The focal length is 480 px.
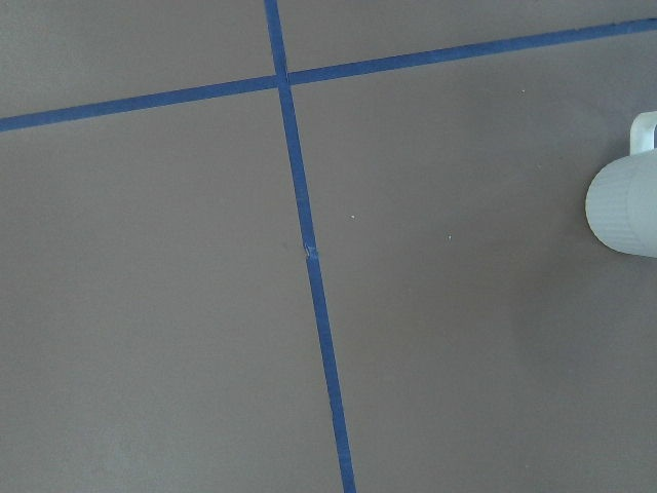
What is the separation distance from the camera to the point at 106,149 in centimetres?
36.7

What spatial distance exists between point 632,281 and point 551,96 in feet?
0.529

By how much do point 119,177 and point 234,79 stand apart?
11.6 cm

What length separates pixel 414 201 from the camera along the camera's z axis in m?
0.374

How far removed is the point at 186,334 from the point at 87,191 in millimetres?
134

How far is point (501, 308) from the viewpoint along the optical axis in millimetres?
379

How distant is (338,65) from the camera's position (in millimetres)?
369

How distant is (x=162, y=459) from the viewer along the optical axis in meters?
0.377

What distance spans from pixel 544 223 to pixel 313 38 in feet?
0.757

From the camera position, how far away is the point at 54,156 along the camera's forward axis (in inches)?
14.42

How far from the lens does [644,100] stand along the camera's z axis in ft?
1.231

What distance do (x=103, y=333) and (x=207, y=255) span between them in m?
0.102

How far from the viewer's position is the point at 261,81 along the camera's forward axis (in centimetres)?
36.8

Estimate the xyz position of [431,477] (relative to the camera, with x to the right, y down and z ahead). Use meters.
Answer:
(0.082, 0.183, 0.383)

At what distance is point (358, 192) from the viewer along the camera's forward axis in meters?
0.373

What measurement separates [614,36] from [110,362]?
0.470m

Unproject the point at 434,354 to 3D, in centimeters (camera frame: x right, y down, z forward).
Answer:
(8.4, 8.4, 37.9)

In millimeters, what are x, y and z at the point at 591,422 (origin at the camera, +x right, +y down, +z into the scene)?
(212, 140, 384)
